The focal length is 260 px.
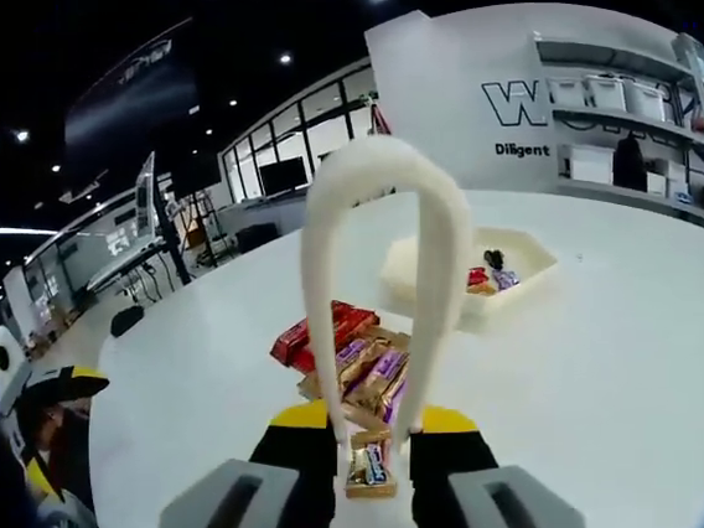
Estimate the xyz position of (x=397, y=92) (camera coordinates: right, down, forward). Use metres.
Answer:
(0.434, -1.816, 2.286)

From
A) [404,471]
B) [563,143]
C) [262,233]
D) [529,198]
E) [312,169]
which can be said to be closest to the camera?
[404,471]

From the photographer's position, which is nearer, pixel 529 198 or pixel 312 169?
pixel 529 198

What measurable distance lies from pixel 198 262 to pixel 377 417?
4926 mm

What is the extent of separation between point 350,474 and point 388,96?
2.986m

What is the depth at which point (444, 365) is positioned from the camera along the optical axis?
189 mm

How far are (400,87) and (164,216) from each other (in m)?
2.537

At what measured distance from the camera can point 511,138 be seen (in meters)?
1.782

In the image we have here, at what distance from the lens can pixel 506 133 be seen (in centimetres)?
179.4

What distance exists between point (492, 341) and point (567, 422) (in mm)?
102

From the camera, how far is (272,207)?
2462 millimetres

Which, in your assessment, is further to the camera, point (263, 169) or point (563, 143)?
point (263, 169)

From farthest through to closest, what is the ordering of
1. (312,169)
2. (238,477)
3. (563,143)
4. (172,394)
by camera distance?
(312,169)
(563,143)
(172,394)
(238,477)

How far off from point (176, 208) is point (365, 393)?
5.030m

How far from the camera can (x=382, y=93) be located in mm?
2387

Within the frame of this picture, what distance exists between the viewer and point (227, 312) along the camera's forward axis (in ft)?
1.178

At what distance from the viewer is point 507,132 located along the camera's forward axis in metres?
1.783

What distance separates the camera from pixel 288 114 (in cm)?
407.4

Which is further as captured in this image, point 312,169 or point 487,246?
point 312,169

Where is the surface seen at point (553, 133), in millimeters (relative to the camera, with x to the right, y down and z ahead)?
(1547, -1086, 1412)

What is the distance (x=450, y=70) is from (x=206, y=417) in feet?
9.144

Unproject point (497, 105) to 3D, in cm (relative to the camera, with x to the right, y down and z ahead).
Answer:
(123.8, -143.4, 173.3)

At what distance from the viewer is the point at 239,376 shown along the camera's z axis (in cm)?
22.4
